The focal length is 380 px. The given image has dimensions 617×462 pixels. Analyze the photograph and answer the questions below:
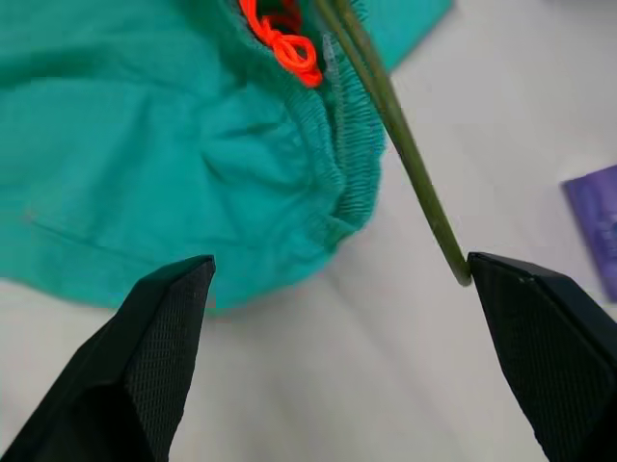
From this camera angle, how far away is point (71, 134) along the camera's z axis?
0.19 meters

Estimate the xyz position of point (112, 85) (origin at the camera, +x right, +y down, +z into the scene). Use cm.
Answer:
(-10.5, -8.1, 20.2)

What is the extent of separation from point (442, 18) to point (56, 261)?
361mm

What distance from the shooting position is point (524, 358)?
77mm

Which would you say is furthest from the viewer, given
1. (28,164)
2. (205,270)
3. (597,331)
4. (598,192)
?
(598,192)

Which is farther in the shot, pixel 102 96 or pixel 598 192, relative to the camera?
pixel 598 192

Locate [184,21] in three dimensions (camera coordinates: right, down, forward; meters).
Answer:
(-0.072, -0.125, 0.221)

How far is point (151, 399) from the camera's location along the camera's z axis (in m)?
0.07

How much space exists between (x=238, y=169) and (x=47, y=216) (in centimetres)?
9.6

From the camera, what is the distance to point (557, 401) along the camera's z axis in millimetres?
67

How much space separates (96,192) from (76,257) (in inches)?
1.31

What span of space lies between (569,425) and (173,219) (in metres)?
0.18

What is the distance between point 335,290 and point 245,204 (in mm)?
73

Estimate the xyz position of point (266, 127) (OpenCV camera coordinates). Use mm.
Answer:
(-23, -61, 217)

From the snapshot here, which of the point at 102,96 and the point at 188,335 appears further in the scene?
the point at 102,96

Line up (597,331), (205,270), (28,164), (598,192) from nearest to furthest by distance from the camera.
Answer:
(597,331), (205,270), (28,164), (598,192)

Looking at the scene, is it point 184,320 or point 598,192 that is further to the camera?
point 598,192

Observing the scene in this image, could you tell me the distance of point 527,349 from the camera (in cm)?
7.6

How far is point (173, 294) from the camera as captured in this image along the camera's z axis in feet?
0.25

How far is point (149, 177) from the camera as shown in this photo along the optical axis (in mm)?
203

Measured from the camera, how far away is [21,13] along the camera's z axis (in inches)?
7.38

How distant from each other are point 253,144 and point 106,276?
10.4 centimetres

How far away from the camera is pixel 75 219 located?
18.3 cm
